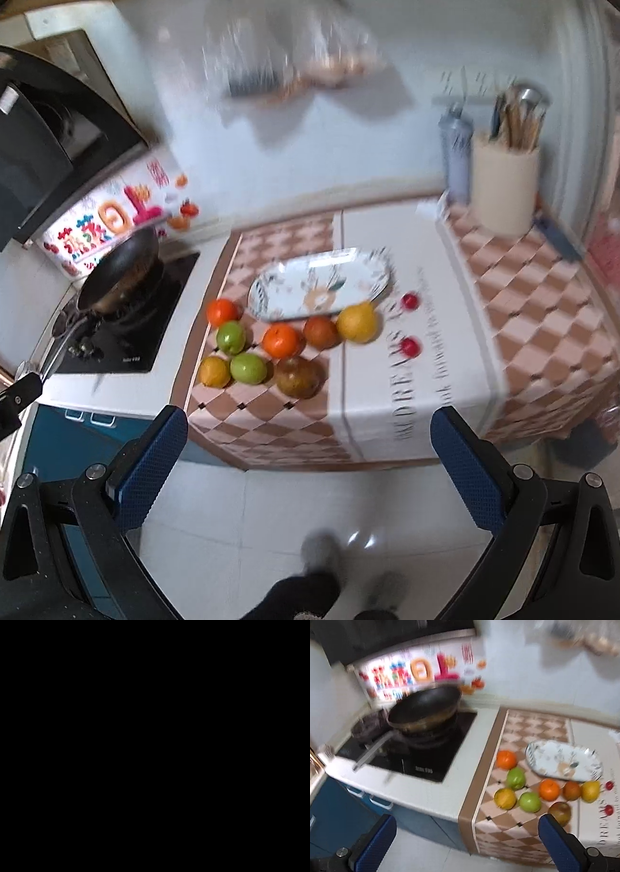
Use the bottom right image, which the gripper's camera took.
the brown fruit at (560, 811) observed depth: 354 mm
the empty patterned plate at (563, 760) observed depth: 510 mm
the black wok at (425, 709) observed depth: 745 mm
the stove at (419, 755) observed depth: 636 mm
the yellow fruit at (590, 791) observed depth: 369 mm
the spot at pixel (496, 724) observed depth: 708 mm
